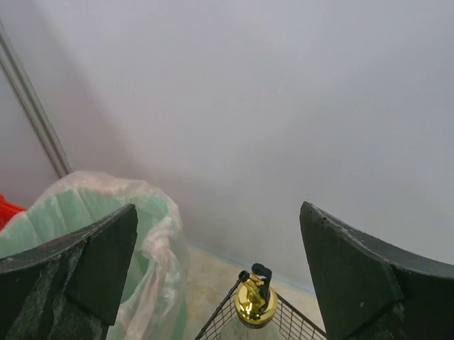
Is the small bottle less than 7 inches from the gripper's fingertips?
(A) No
(B) Yes
B
Give the straight-line distance between the red basket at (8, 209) and the tool tip.
(A) 16.9 inches
(B) 4.5 inches
(C) 8.8 inches
(D) 32.7 inches
A
